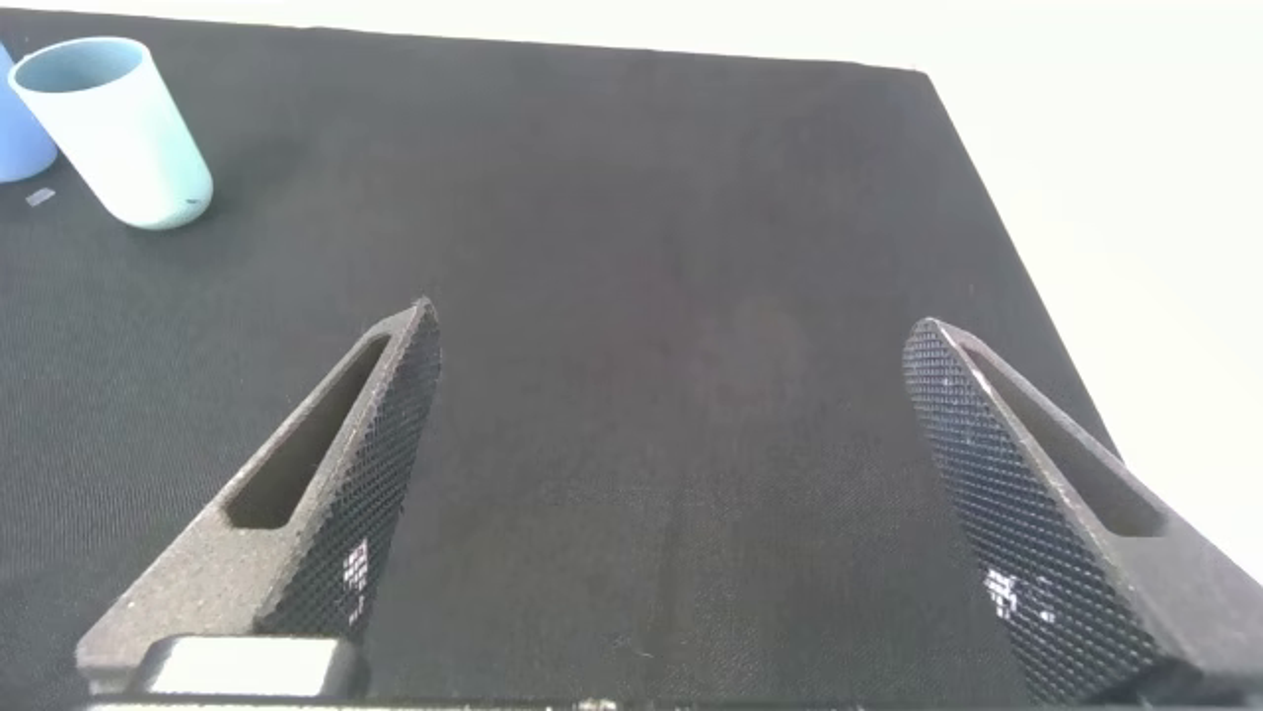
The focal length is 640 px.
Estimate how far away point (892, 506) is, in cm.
33.6
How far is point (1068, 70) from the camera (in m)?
0.588
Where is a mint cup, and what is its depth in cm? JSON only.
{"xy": [115, 133], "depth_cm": 37.8}
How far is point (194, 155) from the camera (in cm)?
43.1
